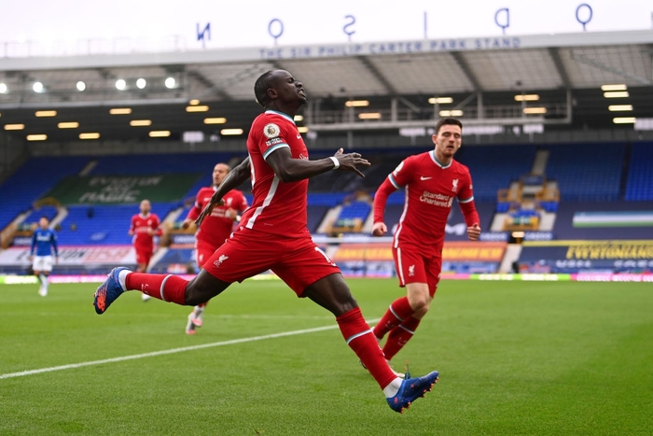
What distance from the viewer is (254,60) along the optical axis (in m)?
35.9

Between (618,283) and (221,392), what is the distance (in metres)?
26.9

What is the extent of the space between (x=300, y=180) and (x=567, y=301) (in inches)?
627

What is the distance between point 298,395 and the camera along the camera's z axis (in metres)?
6.82

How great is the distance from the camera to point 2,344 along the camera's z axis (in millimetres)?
10344

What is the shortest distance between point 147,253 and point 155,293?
660 inches

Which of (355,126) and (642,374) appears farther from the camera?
(355,126)

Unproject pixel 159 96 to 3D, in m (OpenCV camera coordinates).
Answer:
(-7.54, -5.49, 39.06)

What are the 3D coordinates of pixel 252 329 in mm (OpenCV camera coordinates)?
(-1119, 1675, 13023)

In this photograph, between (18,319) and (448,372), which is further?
(18,319)

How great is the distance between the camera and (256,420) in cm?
573

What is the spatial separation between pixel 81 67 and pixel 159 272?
9.88 m

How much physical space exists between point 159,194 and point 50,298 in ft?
93.8

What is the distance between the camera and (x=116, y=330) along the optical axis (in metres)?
12.4

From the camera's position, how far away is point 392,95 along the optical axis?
133 feet

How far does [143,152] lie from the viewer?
183ft

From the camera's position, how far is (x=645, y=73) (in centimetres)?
3609

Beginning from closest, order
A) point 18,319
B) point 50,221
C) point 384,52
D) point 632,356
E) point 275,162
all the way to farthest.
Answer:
1. point 275,162
2. point 632,356
3. point 18,319
4. point 384,52
5. point 50,221

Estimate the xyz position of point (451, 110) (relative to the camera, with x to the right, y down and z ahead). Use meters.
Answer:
(6.16, -5.27, 42.38)

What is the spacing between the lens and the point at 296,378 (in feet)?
25.4

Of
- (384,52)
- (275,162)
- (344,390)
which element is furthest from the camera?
(384,52)

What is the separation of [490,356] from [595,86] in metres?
31.6

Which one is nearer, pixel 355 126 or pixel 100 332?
pixel 100 332
